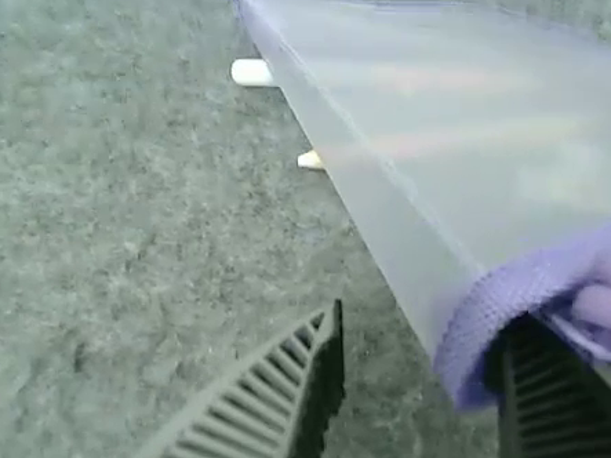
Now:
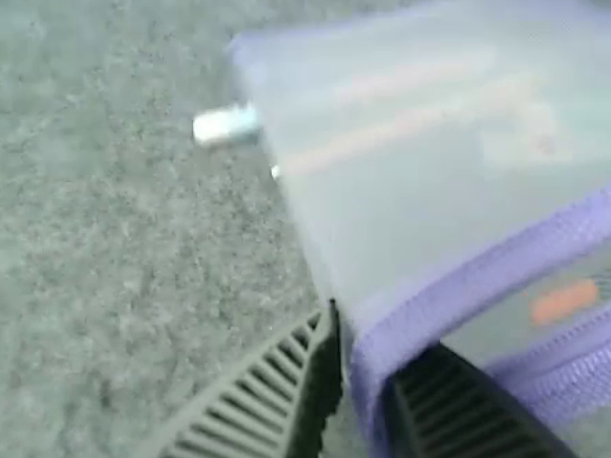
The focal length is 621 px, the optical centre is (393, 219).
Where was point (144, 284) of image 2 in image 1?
[142, 248]
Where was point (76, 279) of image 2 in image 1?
[71, 229]
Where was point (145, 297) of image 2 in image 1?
[142, 261]
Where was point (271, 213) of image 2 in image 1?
[289, 200]
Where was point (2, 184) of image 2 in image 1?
[9, 115]
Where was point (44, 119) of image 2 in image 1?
[68, 59]
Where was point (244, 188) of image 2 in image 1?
[266, 170]
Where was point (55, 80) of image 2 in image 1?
[87, 23]
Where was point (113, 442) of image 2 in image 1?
[79, 409]
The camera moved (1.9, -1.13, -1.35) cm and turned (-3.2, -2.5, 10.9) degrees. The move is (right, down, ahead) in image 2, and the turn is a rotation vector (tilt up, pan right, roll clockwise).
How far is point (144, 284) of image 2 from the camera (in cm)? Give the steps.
In image 1: (142, 248)
Lens distortion: small
Corrected for the turn = (142, 248) rotated by (3.2, 2.5, -10.9) degrees = (180, 257)
Disparity in x = 180 - 144 = 36 px
Pixels from centre = 180 - 393 = -213 px
Depth = (focal length * move right - pixels from centre * move ahead) / disparity = (621 * 1.9 - (-213) * (-1.35)) / 36 = (1179.9 - 287.55) / 36 = 892.35 / 36 = 24.8 cm
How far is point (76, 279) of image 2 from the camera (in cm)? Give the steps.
In image 1: (71, 229)
Lens distortion: small
Corrected for the turn = (71, 229) rotated by (3.2, 2.5, -10.9) degrees = (109, 251)
Disparity in x = 109 - 76 = 33 px
Pixels from centre = 109 - 393 = -284 px
Depth = (focal length * move right - pixels from centre * move ahead) / disparity = (621 * 1.9 - (-284) * (-1.35)) / 33 = (1179.9 - 383.4) / 33 = 796.5 / 33 = 24.1 cm
